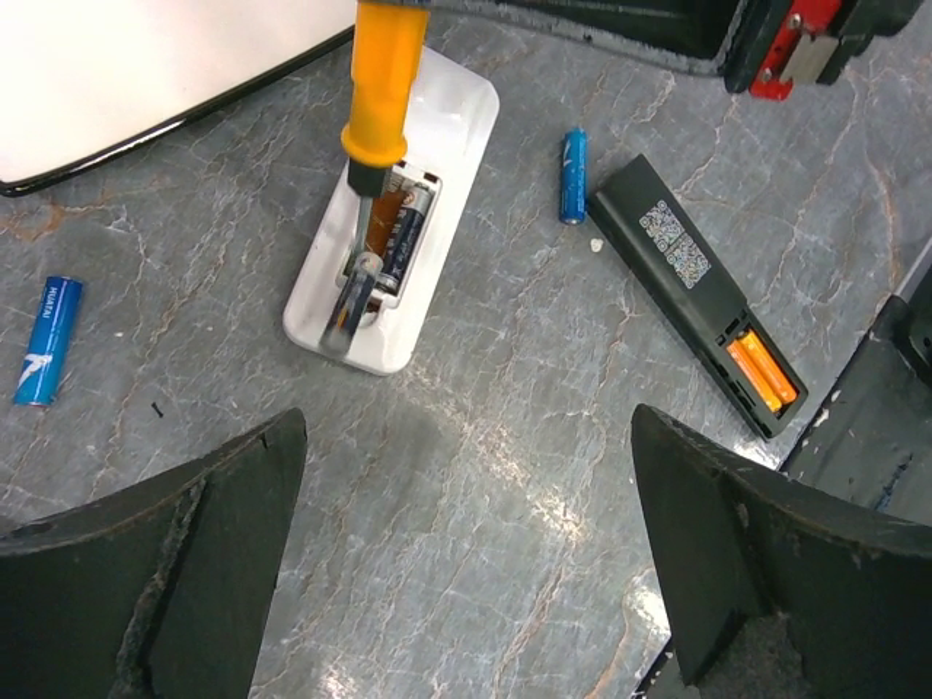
Q1. If the black remote located at (x=685, y=262) were moved farther out on its current side of the gripper, which way would it go in the image, right or left?
A1. right

Q2. Would shifting the gripper to the right, as the camera sees it, shrink its sideways misalignment with the black remote located at (x=685, y=262)?
A2. yes

Q3. Measuring distance in pixels from the image's bottom edge, which of the dark blue battery located at (x=405, y=230) or the orange-handled screwdriver located at (x=385, y=88) is farther?
A3. the orange-handled screwdriver

